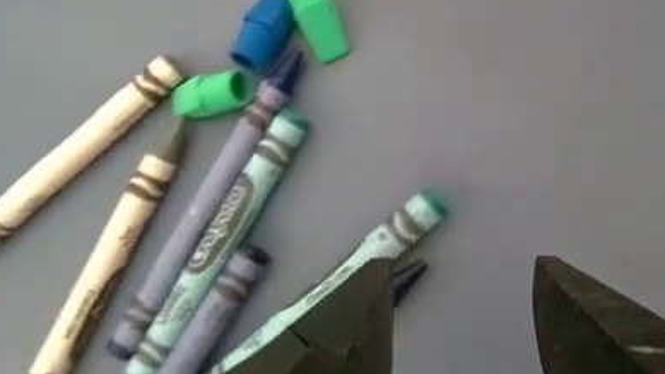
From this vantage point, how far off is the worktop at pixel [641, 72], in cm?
Depth: 12.6 centimeters.
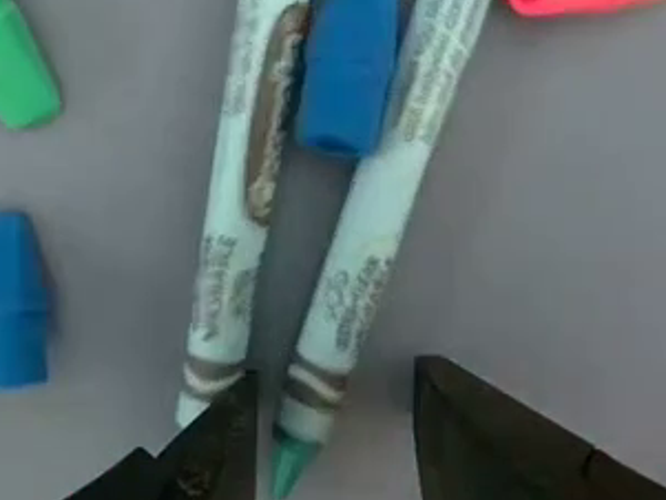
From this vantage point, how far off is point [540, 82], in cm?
Depth: 10.5 centimeters.
